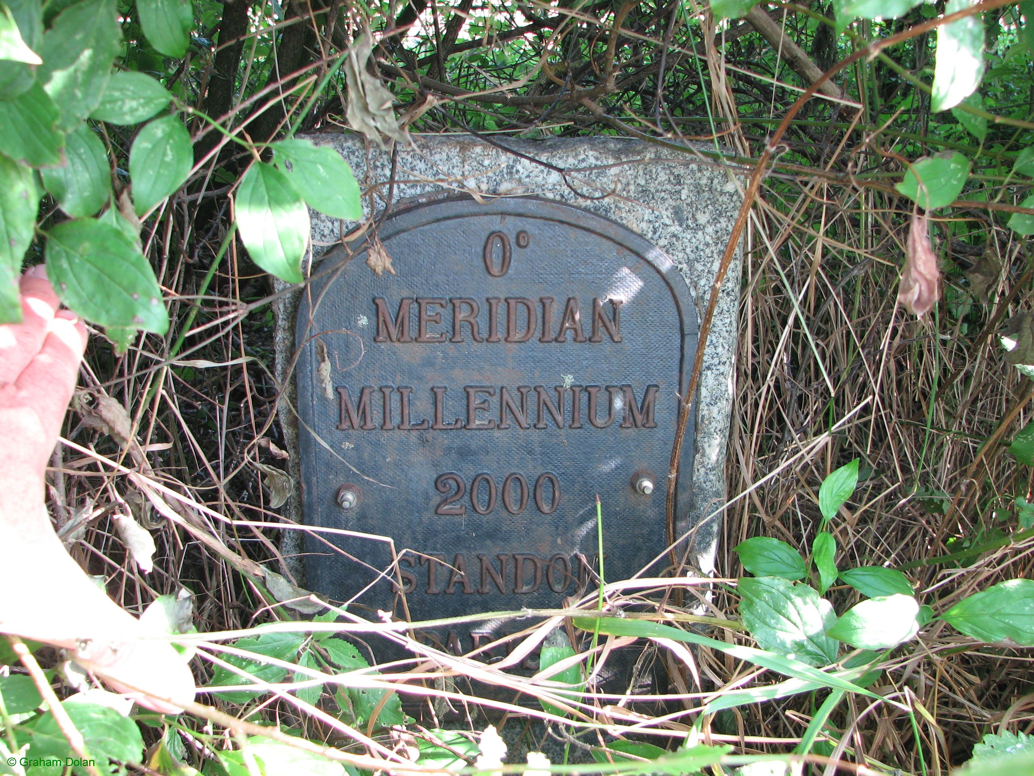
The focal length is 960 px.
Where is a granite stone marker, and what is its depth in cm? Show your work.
Position in the image: (510, 376)
Edges: (386, 607), (634, 144)
Size in pixels = sqrt((634 - 386)^2 + (607 - 144)^2) = 525 px
Actual size: about 30.0 cm
Distance from the camera = focal length * actual size / size in pixels = 960 * 30.0 / 525 = 54.9 cm
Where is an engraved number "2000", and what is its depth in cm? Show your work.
Position in the image: (488, 484)
Edges: (440, 492), (559, 492)
Size in pixels = 559 - 440 = 119 px
Actual size: about 7.0 cm
Distance from the camera = focal length * actual size / size in pixels = 960 * 7.0 / 119 = 56.5 cm
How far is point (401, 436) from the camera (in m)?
0.550
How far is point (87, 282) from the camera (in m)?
0.375
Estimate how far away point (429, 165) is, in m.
0.530
